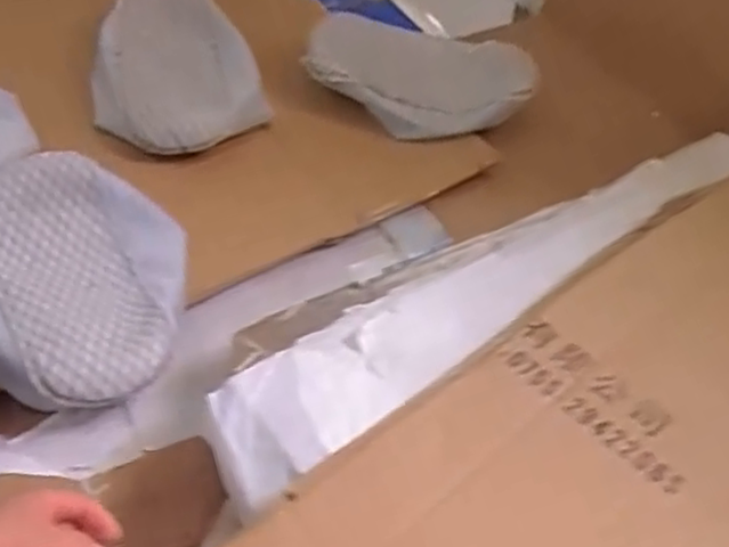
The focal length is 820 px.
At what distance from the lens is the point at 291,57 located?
42.09 inches

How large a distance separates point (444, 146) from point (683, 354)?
1.475 ft

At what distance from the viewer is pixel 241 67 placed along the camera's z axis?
1.059 m

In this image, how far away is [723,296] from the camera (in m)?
0.806

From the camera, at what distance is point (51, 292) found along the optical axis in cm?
80.9

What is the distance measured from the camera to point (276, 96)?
41.85 inches

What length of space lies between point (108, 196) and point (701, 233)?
620 millimetres

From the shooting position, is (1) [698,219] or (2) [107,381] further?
(1) [698,219]

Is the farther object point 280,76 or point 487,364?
point 280,76

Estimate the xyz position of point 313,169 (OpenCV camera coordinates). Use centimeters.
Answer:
(-6.7, -13.3, 103.9)

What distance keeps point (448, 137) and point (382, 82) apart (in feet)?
0.372

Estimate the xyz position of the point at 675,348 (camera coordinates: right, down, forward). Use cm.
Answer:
(27.4, 6.6, 75.7)

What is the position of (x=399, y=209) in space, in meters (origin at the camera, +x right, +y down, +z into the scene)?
(0.041, -0.078, 1.001)

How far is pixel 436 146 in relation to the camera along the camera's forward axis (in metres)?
1.091

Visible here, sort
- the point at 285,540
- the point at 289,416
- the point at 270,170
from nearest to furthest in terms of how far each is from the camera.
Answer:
the point at 285,540, the point at 289,416, the point at 270,170

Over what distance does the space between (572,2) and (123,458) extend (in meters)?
1.015

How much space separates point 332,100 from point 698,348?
1.830 ft

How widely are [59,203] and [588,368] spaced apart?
0.559 meters

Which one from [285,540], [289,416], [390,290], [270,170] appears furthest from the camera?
[270,170]

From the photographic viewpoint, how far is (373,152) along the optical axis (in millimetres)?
1074

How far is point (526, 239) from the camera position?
893mm

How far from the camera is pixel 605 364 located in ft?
2.415

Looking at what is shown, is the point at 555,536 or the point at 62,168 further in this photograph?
the point at 62,168
